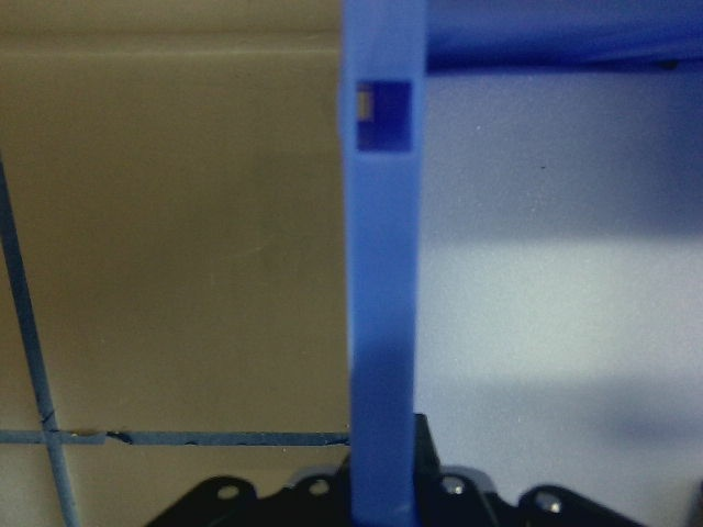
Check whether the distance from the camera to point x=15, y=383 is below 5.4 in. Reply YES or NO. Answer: NO
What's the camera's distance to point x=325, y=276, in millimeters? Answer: Roughly 299 mm.
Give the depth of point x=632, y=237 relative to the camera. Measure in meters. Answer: Depth: 0.282 m.
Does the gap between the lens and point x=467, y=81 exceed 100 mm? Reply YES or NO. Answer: YES
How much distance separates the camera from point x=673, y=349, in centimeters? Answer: About 30.4 cm from the camera.
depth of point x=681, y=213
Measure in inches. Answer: Around 10.9 in.
